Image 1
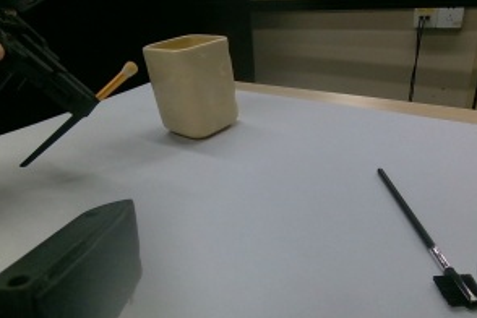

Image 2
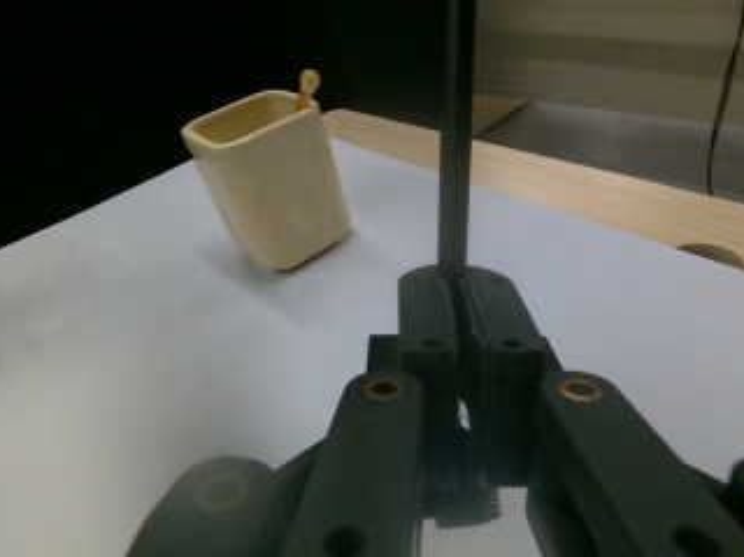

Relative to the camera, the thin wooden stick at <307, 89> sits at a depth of 33 centimeters.
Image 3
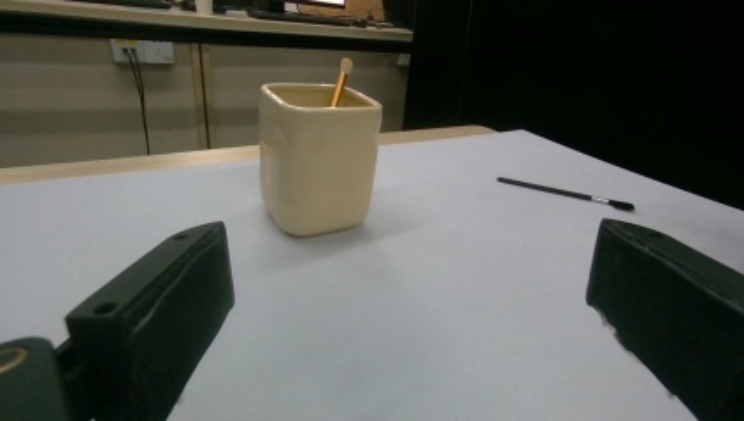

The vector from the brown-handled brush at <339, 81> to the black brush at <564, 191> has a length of 31 centimeters.
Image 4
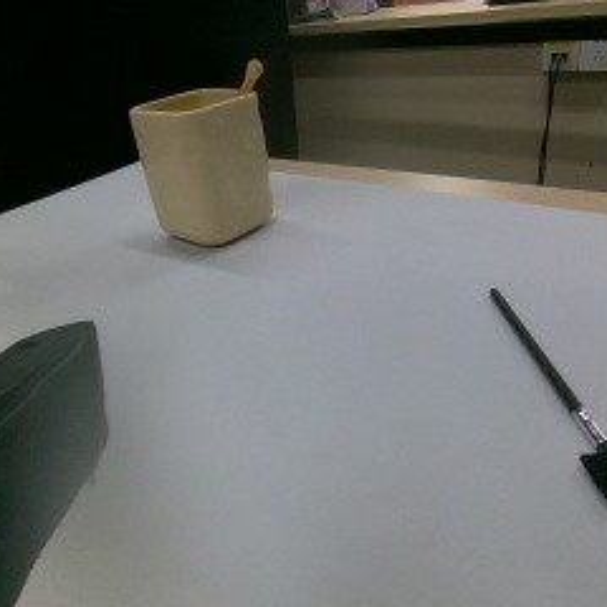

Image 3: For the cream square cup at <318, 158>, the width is 10 centimeters.
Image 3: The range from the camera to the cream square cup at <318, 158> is 28 centimeters.
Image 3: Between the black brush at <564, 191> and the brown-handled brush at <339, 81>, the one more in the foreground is the brown-handled brush.
